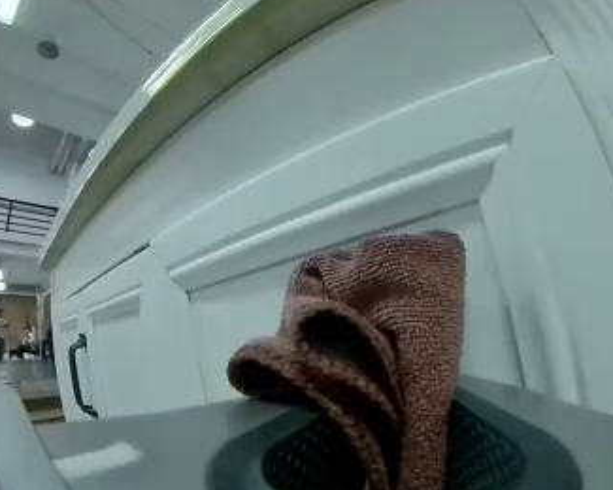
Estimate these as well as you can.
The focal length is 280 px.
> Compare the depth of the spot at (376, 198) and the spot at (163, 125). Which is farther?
spot at (163, 125)
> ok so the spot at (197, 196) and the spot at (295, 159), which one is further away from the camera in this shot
spot at (197, 196)
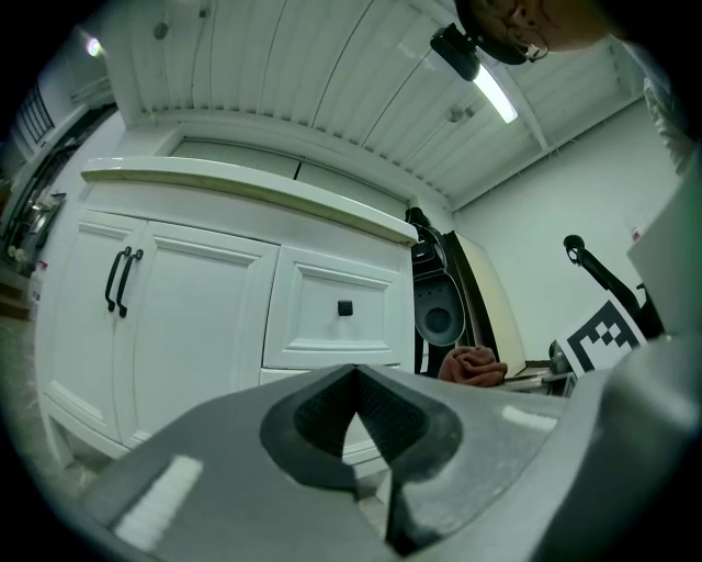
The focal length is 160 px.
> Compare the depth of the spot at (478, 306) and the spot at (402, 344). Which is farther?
spot at (478, 306)
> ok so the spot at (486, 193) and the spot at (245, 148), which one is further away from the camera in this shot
spot at (486, 193)
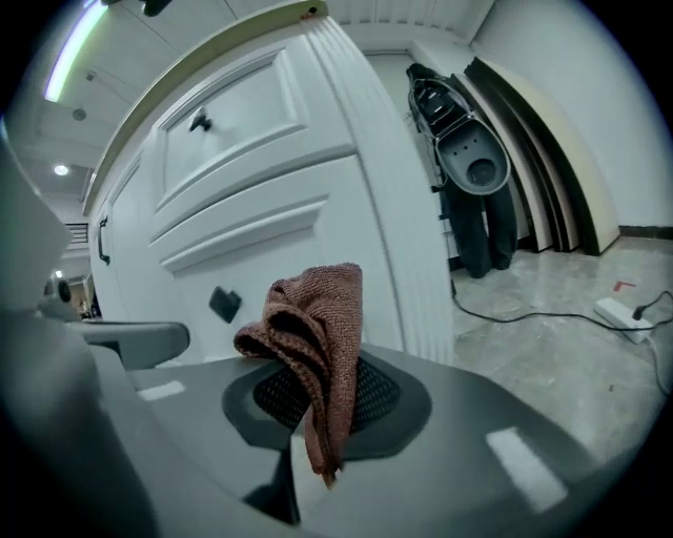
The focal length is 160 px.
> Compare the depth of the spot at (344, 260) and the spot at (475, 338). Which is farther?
spot at (475, 338)
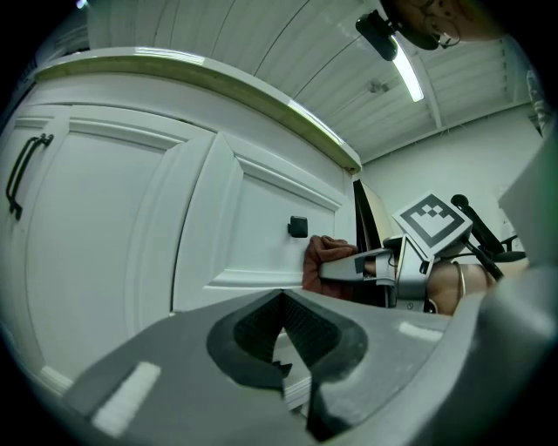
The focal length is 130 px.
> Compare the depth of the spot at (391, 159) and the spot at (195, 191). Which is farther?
spot at (391, 159)
